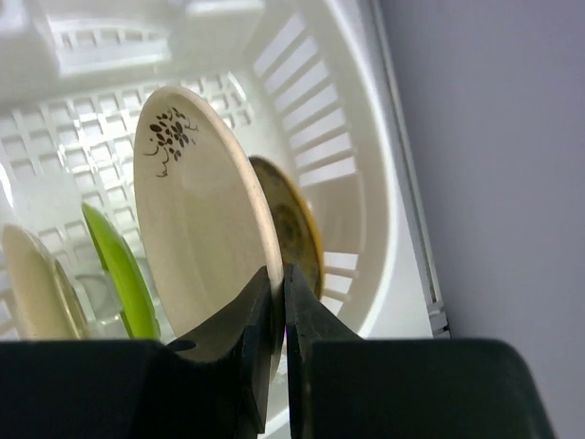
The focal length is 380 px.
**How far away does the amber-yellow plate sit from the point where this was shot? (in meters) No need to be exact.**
about 0.30 m

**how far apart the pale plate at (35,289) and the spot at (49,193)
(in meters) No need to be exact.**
about 0.14 m

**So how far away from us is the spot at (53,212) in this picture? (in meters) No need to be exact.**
about 0.34 m

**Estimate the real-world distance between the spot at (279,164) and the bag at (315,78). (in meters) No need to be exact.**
no bag in this image

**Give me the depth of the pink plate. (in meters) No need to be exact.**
not in the image

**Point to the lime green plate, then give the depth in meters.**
(120,270), 0.24 m

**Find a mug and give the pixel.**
not in frame

